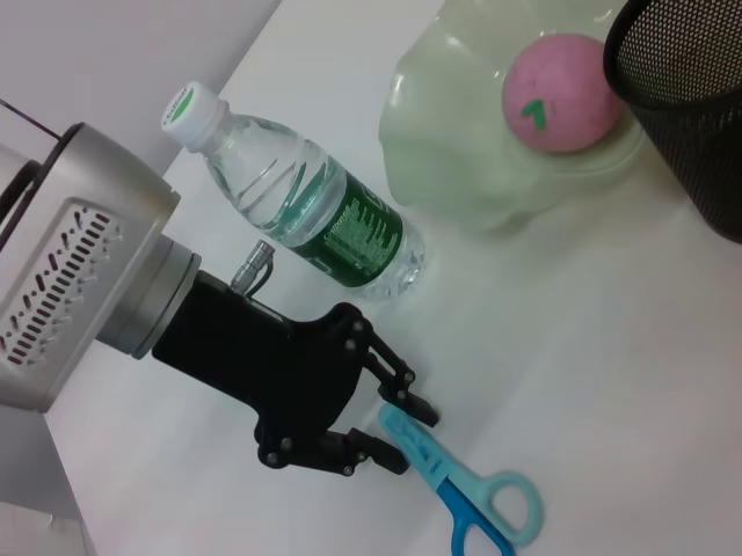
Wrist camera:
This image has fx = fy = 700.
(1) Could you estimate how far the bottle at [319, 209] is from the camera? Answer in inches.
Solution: approx. 15.5 inches
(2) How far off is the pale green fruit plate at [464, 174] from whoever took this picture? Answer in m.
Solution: approx. 0.442 metres
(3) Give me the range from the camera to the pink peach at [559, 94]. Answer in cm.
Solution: approx. 37.1 centimetres
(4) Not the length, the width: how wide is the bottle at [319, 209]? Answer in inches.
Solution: approx. 2.3 inches
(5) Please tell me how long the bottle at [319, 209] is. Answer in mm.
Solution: approx. 178 millimetres
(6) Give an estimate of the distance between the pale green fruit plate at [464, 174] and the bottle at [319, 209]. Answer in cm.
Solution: approx. 10.3 centimetres
